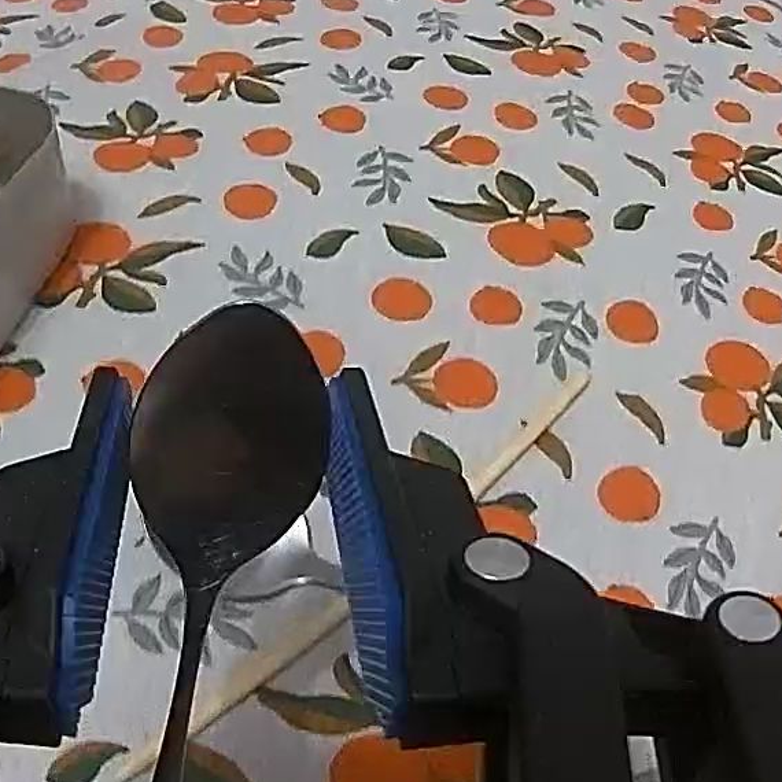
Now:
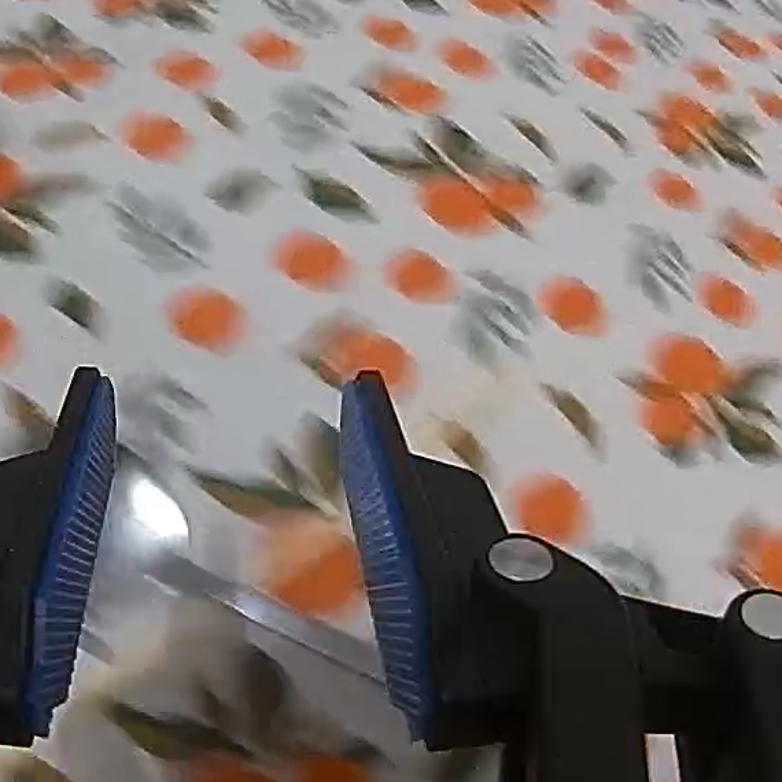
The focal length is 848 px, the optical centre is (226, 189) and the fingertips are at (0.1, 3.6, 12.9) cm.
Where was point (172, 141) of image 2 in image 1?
[263, 204]
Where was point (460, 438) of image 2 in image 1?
[549, 441]
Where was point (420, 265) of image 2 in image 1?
[495, 296]
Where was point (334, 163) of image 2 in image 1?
[410, 214]
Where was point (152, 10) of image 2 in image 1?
[229, 88]
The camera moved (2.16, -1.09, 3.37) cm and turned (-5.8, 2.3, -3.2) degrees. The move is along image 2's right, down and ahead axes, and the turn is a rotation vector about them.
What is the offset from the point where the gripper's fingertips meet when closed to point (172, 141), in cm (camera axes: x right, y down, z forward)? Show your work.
Match in image 1: (263, 204)
Lens distortion: small
Corrected for the turn = (263, 204) rotated by (5.8, -2.3, 3.2) degrees = (230, 119)
Disparity in x = 230 - 172 = 58 px
Pixels from centre = 230 - 226 = 4 px
Depth = (focal length × move right - pixels from centre × move ahead) / disparity = (848 × 2.16 - 4 × 3.37) / 58 = (1831.68 - 13.48) / 58 = 1818.2 / 58 = 31.3 cm
Right of the camera = (x - centre x) × depth / focal length = (172 - 226) × 31.3 / 848 = -2.0 cm
Down from the camera = (y - centre y) × depth / focal length = (141 - 189) × 31.3 / 848 = -1.8 cm
From the fingertips = (right, down, depth) - fingertips = (-2.0, -1.8, 31.3) - (0.1, 3.6, 12.9) = (-2.1, -5.4, 18.4) cm
Between the fingers? no
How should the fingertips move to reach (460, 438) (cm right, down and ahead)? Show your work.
Match in image 1: (549, 441)
Lens distortion: too large to triangulate
Depth ≈ 22.6 cm
Right of the camera ≈ 6.6 cm
Down from the camera ≈ 7.0 cm
From the fingertips = (right, down, depth) - fingertips = (6.6, 7.0, 22.6) - (0.1, 3.6, 12.9) = (6.5, 3.4, 9.7) cm
Between the fingers? no
